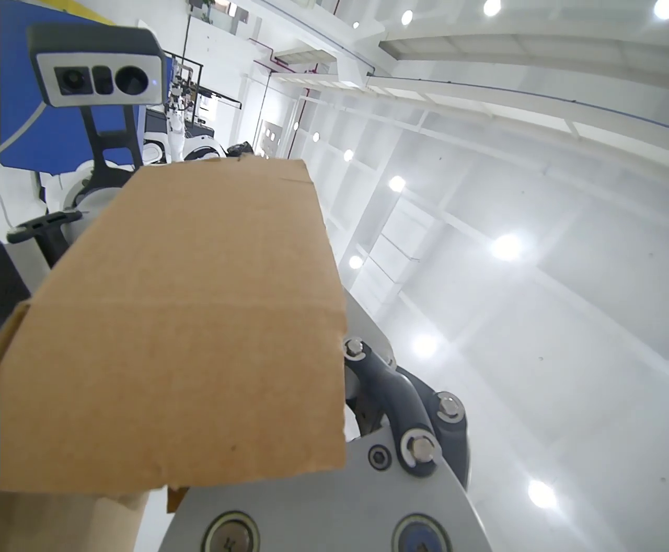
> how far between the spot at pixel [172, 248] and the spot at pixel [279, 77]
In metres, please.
About 10.15 m.
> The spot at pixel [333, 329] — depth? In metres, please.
Its depth is about 0.06 m.
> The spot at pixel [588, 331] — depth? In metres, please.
3.06 m.
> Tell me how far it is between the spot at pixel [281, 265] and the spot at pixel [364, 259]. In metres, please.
Just about 6.91 m.
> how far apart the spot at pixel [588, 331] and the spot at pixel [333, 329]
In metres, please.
4.62 m or so.
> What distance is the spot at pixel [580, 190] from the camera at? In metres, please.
Close to 3.41 m.
